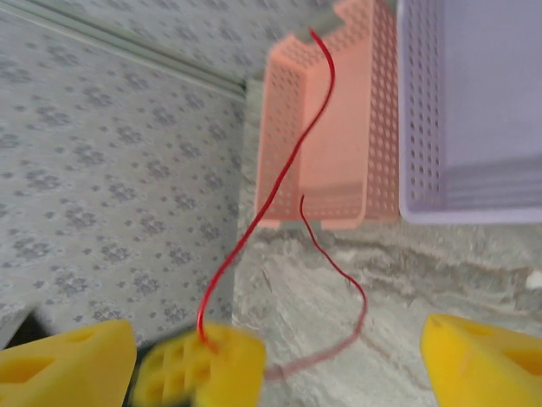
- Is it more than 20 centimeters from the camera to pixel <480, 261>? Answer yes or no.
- Yes
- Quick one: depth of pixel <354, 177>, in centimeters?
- 48.4 centimeters
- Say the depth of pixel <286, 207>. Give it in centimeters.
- 55.9 centimeters
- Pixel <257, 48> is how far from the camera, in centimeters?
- 69.5 centimeters
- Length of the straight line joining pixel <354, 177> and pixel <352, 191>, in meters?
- 0.021 meters
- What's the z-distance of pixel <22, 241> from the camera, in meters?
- 0.551 meters
